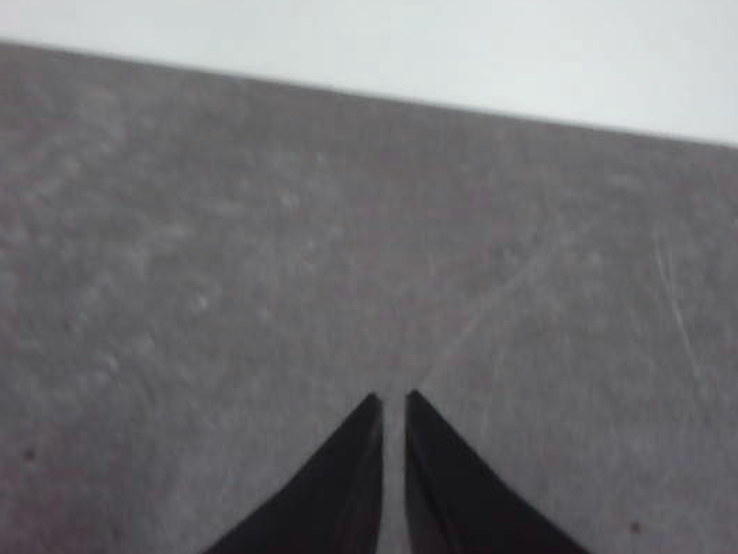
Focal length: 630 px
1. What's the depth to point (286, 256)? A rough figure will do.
0.40 m
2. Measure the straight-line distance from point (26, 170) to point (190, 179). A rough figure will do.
0.11 m
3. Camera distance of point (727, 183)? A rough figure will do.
0.59 m
